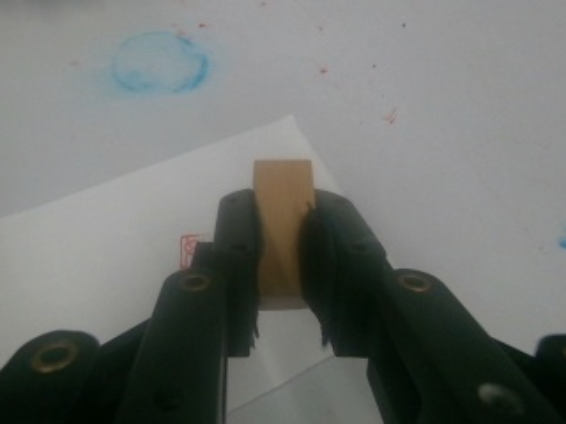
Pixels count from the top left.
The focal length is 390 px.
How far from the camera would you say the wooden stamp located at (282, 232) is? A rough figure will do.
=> around 10 centimetres
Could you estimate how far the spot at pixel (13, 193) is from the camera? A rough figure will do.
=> around 15 centimetres
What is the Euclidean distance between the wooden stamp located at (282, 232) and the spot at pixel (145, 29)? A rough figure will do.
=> around 16 centimetres
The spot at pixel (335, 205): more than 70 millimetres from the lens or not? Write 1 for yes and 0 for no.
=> 1
